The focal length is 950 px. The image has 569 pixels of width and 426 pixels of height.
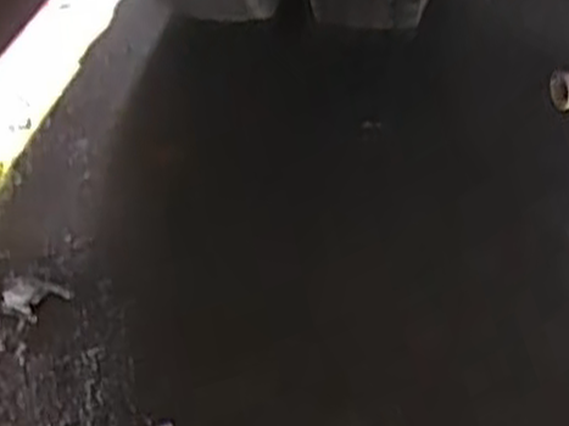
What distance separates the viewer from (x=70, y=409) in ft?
3.243

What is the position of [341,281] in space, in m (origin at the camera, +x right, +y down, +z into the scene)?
(0.064, 0.077, 1.052)

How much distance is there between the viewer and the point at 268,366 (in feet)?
3.262

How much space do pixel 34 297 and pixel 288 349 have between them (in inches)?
12.72

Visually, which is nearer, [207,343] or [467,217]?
[207,343]

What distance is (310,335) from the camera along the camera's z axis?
1022 millimetres

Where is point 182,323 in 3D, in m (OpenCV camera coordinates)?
(-0.114, 0.123, 1.060)

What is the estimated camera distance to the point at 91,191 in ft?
4.412

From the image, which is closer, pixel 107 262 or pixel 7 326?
pixel 7 326

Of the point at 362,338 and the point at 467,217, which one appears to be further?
the point at 467,217

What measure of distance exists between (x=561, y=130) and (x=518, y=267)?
279mm

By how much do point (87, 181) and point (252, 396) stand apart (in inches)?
18.75

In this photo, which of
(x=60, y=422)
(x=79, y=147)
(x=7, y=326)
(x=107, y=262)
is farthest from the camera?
(x=79, y=147)

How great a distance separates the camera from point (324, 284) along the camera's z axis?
103.7 centimetres

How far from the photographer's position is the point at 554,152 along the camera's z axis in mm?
1356

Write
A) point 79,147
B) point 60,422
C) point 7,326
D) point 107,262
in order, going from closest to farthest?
point 60,422
point 7,326
point 107,262
point 79,147

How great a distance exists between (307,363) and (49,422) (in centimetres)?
26.8

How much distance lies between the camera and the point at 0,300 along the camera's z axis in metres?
1.100

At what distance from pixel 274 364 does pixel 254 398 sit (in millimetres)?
45

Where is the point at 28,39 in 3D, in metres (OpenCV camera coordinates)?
(-0.616, -0.418, 2.309)

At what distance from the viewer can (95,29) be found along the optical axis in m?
2.377

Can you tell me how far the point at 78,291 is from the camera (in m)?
1.161

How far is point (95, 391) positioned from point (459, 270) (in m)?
0.449
